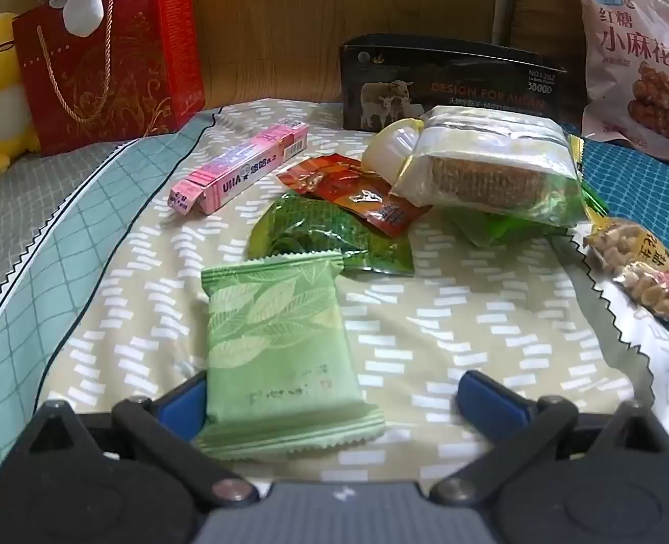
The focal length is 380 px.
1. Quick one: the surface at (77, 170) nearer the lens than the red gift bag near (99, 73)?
Yes.
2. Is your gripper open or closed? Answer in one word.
Open
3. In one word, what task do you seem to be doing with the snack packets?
Grasping
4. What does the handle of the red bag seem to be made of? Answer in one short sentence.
It seems to be made of twisted cord.
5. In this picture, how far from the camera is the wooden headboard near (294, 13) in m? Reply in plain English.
The camera is separated from the wooden headboard near (294, 13) by 0.402 m.
